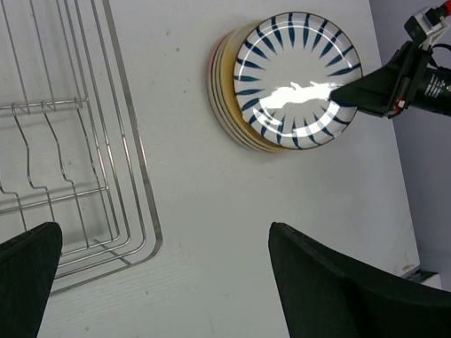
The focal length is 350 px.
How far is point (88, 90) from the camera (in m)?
0.435
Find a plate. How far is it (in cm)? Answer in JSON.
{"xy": [296, 57], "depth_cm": 52.1}
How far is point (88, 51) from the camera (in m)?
0.438
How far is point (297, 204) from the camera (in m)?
0.598
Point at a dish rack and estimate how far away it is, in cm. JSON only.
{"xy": [8, 58], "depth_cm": 39.2}
